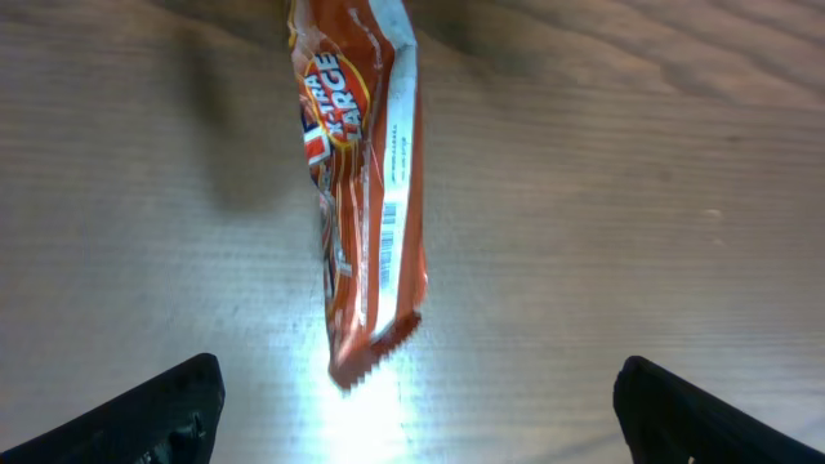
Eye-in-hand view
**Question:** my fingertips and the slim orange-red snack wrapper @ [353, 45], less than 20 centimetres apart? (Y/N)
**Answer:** Y

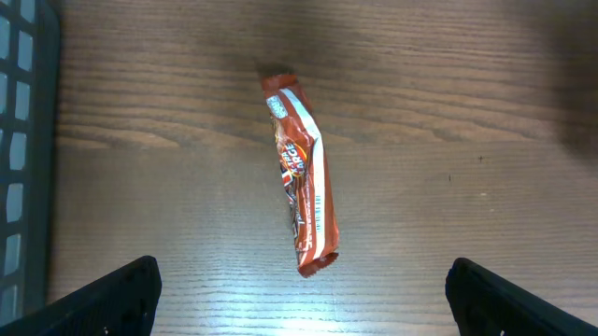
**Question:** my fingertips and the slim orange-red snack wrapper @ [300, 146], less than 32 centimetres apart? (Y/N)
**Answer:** Y

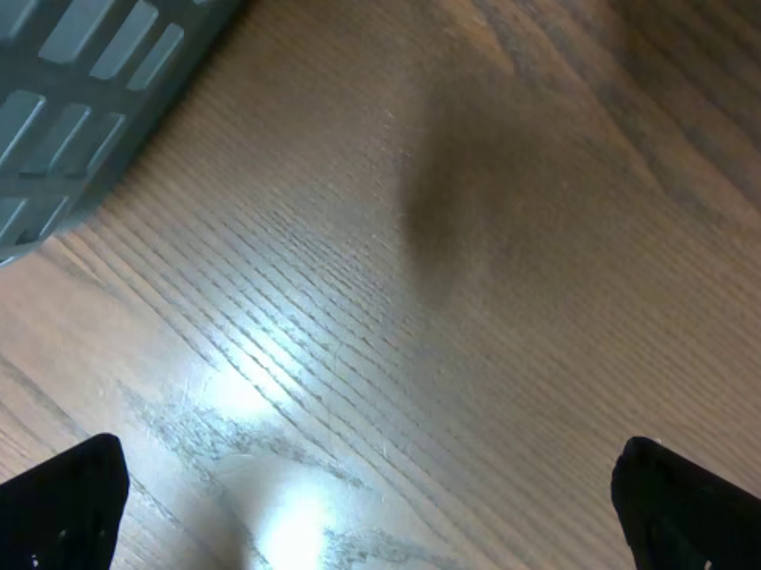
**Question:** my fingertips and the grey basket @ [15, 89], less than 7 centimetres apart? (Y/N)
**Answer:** N

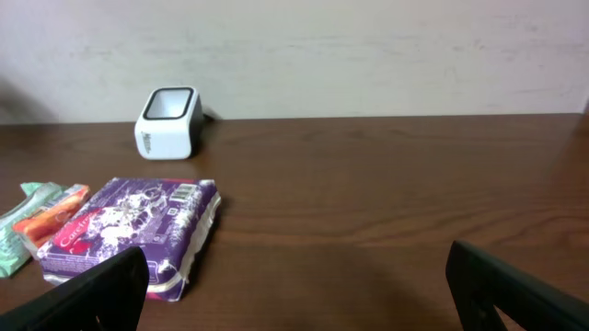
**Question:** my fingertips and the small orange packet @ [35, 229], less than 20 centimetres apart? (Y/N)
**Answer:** N

